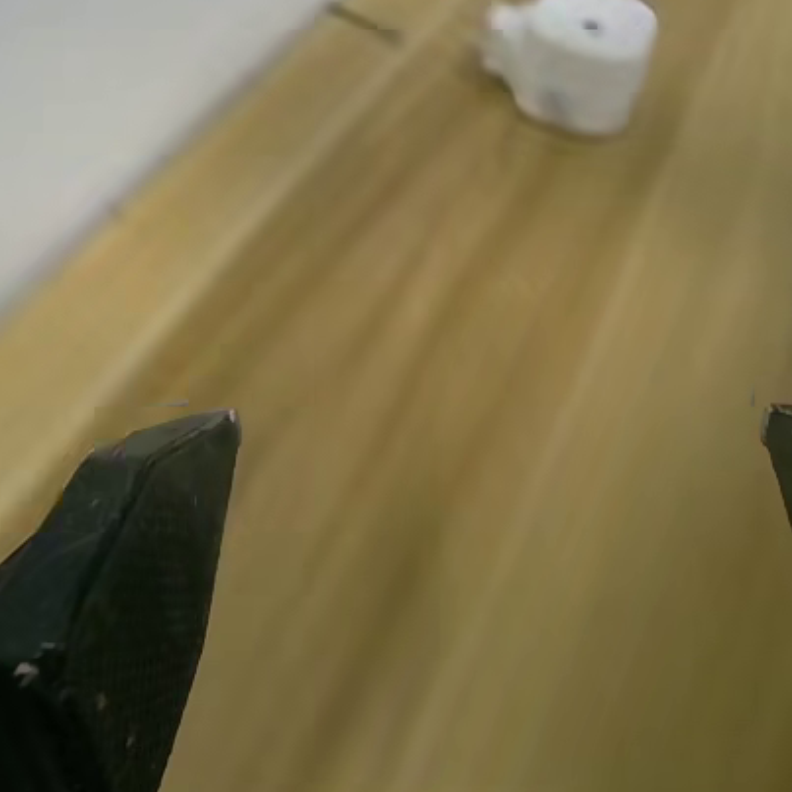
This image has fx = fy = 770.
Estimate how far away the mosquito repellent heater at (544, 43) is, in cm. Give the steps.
Actual size ≈ 7.8 cm
Opposite edges: (483, 23), (645, 77)
Size in pixels = √((645 - 483)² + (77 - 23)²) = 171 px
Distance from the camera = focal length · actual size / size in pixels = 770 · 7.8 / 171 = 35.1 cm
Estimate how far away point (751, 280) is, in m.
0.33
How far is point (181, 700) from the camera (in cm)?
7.8
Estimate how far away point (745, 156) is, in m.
0.38
